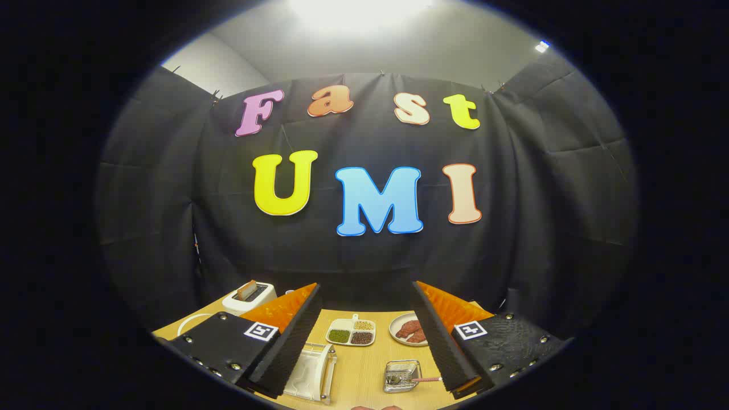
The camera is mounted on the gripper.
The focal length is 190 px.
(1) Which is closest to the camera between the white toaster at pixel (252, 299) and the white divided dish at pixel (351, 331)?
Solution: The white toaster
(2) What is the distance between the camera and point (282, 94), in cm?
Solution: 72.8 cm
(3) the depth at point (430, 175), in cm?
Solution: 74.7 cm
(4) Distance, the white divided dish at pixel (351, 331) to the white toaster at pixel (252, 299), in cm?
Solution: 34.8 cm
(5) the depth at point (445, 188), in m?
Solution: 0.748 m
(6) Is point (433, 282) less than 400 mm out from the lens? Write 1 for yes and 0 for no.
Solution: 0
